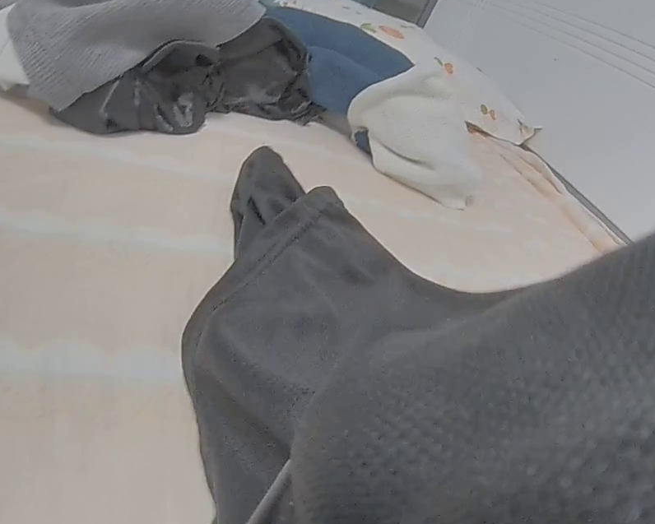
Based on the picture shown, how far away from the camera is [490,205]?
48.3cm

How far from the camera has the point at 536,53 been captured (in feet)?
2.529

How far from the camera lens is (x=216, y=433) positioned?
0.505ft

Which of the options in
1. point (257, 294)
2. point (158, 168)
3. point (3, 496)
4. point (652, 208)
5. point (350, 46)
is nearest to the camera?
point (3, 496)

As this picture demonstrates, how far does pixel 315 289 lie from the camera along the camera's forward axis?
0.842 feet

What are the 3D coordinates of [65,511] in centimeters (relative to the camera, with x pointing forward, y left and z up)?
(10.6, 7.8, -7.5)

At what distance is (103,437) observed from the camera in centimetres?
12.8

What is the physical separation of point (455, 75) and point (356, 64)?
1.351ft

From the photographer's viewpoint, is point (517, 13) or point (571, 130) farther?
point (517, 13)

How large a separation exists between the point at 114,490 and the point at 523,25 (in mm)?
1039

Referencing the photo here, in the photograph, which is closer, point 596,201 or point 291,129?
point 291,129

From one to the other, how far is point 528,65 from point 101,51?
84.3cm

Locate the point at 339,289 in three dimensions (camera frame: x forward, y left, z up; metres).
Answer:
(0.267, -0.007, -0.018)

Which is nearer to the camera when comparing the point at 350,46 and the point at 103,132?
the point at 103,132

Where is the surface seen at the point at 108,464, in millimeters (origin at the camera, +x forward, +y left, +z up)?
(123, 71, -66)

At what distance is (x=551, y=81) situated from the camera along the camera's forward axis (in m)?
0.732

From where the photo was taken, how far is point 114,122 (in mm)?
261

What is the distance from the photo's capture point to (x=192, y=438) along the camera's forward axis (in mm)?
146

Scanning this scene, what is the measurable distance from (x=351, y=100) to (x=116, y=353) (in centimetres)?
33.8

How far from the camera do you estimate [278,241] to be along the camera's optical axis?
0.899 feet

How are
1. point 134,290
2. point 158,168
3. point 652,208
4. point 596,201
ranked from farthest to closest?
point 596,201
point 652,208
point 158,168
point 134,290

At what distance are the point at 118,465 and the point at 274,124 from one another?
338 millimetres

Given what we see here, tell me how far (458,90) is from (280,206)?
582mm
